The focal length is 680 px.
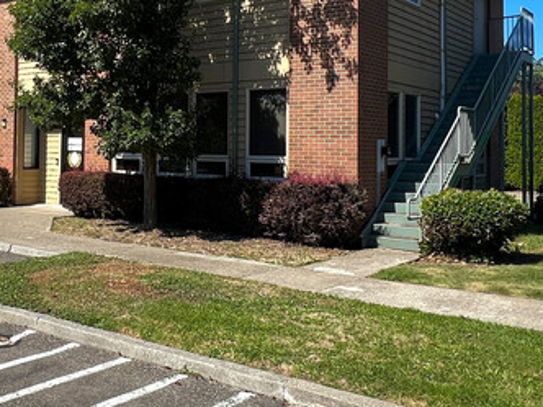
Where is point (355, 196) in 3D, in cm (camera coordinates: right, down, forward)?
(136, -17, 1236)

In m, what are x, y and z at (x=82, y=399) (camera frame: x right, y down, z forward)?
(-1.40, 1.43, 4.98)

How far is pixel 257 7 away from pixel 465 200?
5448mm

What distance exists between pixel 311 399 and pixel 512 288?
520 cm

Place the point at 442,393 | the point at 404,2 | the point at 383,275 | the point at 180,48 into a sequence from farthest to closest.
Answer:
the point at 404,2, the point at 180,48, the point at 383,275, the point at 442,393

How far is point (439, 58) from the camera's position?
16.6 m

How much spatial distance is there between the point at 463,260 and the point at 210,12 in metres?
6.93

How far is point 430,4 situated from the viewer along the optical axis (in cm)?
1612

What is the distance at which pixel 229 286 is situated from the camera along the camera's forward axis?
8372 millimetres

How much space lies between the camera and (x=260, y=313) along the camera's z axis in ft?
23.7

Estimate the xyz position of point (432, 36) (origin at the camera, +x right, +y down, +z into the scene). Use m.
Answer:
(3.54, -3.87, 16.22)

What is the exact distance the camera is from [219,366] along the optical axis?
5.63 m

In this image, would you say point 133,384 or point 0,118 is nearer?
point 133,384

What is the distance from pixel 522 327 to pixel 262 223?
584 centimetres

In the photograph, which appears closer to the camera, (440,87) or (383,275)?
(383,275)

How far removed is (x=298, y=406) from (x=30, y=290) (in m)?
3.84

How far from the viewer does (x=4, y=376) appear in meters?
5.32

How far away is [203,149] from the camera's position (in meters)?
13.1

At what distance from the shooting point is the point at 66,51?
457 inches

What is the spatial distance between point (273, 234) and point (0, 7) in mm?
10701

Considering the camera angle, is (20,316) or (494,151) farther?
(494,151)

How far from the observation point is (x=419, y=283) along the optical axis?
974 centimetres

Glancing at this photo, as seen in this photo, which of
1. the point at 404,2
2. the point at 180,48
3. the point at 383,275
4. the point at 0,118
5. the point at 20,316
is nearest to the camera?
the point at 20,316
